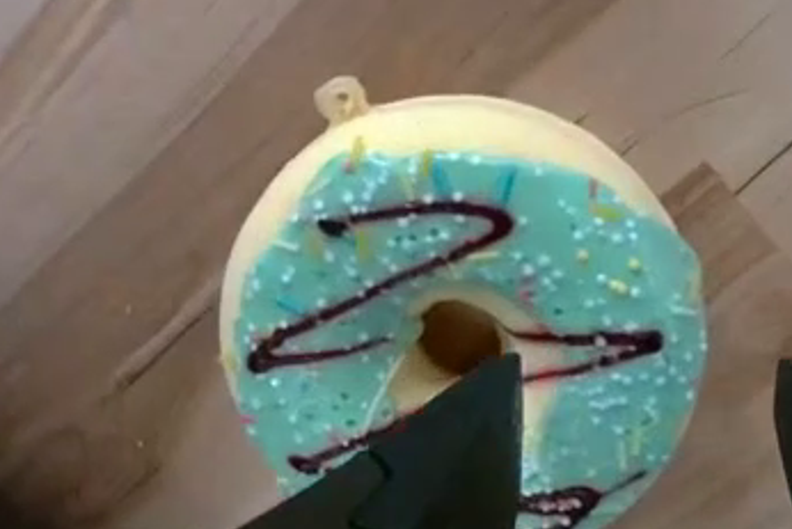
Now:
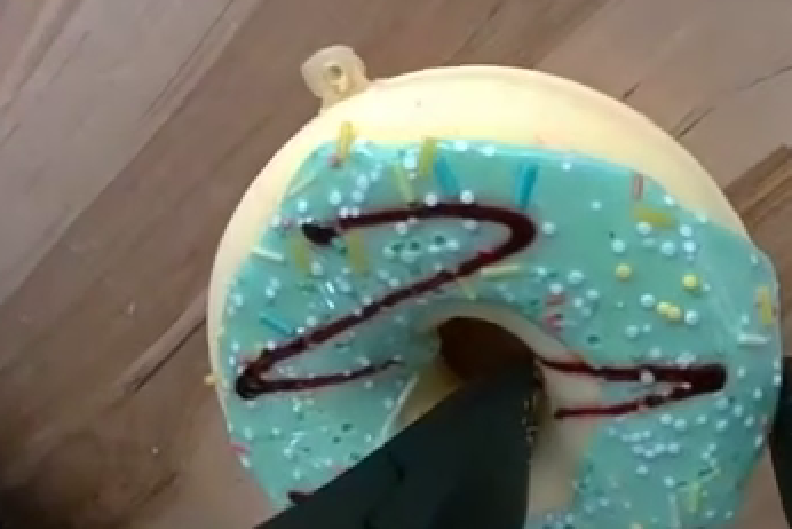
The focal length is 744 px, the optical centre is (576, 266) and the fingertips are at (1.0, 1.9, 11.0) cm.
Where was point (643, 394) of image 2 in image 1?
[597, 355]
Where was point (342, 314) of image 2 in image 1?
[347, 296]
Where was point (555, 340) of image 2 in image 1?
[526, 314]
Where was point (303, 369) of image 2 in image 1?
[310, 345]
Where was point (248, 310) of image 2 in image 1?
[265, 294]
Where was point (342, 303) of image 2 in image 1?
[348, 286]
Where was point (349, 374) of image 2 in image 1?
[349, 349]
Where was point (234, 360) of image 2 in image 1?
[249, 338]
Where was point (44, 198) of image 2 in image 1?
[49, 209]
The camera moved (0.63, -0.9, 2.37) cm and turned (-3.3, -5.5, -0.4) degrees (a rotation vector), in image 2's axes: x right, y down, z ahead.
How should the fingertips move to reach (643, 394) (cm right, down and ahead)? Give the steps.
Same point in image 1: (597, 355)
Lens distortion: small
Without the rotation = (597, 355) rotated by (3.3, 5.5, 0.4) degrees = (668, 313)
Parallax in y = 313 - 394 = -81 px
Pixels from centre = 313 - 266 = 47 px
Depth = (focal length * move down - pixels from centre * move ahead) / parallax = (744 * (-0.9) - 47 * 2.37) / (-81) = (-669.6 - 111.39) / (-81) = -780.99 / (-81) = 9.6 cm
Right of the camera = (x - centre x) * depth / focal length = (643 - 576) * 9.6 / 744 = 0.9 cm
Down from the camera = (y - centre y) * depth / focal length = (394 - 266) * 9.6 / 744 = 1.7 cm
Offset = (right, down, depth) - fingertips = (0.9, 1.7, 9.6) - (1.0, 1.9, 11.0) = (-0.1, -0.2, -1.4) cm
Would closing now pinch that exact spot? yes
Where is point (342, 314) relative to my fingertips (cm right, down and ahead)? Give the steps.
Same point in image 1: (347, 296)
Lens distortion: small
Without the rotation = (347, 296) rotated by (3.3, 5.5, 0.4) degrees = (423, 252)
Parallax in x = 423 - 342 = 81 px
Pixels from centre = 423 - 576 = -153 px
Depth = (focal length * move right - pixels from centre * move ahead) / parallax = (744 * 0.63 - (-153) * 2.37) / 81 = (468.72 - (-362.61)) / 81 = 831.33 / 81 = 10.3 cm
Right of the camera = (x - centre x) * depth / focal length = (342 - 576) * 10.3 / 744 = -3.2 cm
Down from the camera = (y - centre y) * depth / focal length = (314 - 266) * 10.3 / 744 = 0.7 cm
Offset = (right, down, depth) - fingertips = (-3.2, 0.7, 10.3) - (1.0, 1.9, 11.0) = (-4.2, -1.2, -0.7) cm
Would closing now pinch that exact spot? maybe
